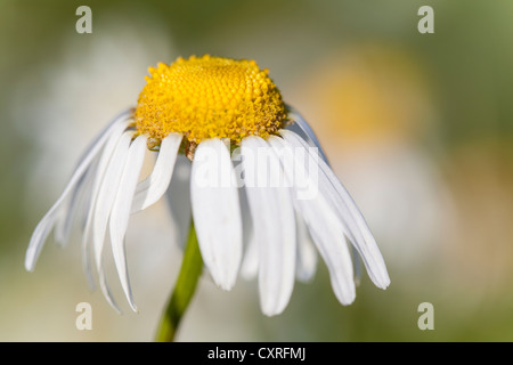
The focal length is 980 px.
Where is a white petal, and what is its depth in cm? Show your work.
Location: (270, 225)
Edge pixels: (259, 138), (282, 309)
Span in the image = √((282 − 259)² + (309 − 138)²) = 173 px
Real span ≈ 1.4 cm
Distance = focal length × real span / span in the image = 980 × 1.4 / 173 = 7.9 cm
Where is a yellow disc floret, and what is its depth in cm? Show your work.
Location: (209, 100)
Edge pixels: (138, 100), (282, 100)
Span in the image = 282 − 138 = 144 px
Real span ≈ 1.3 cm
Distance = focal length × real span / span in the image = 980 × 1.3 / 144 = 8.8 cm
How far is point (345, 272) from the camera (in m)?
0.078
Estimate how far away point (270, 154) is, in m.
0.085
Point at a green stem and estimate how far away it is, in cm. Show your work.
Location: (181, 289)
Edge pixels: (165, 341), (193, 222)
Span in the image = √((193 − 165)² + (341 − 222)²) = 122 px
Real span ≈ 1.1 cm
Distance = focal length × real span / span in the image = 980 × 1.1 / 122 = 8.8 cm
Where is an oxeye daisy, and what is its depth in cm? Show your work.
Location: (227, 185)
Edge pixels: (90, 147), (371, 233)
Span in the image = √((371 − 90)² + (233 − 147)²) = 294 px
Real span ≈ 2.6 cm
Distance = focal length × real span / span in the image = 980 × 2.6 / 294 = 8.7 cm
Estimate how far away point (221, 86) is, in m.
0.090
